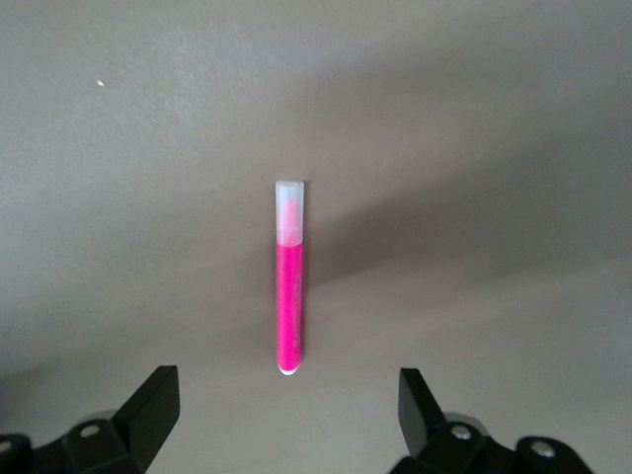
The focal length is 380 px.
The z-distance from the camera to point (290, 359) is 26.0 centimeters.
The magenta pen at (287, 286) has a depth from the camera of 23.8 centimeters.
In the real scene, point (160, 215) and the magenta pen at (287, 286) are separated by 8.9 centimeters, point to point.
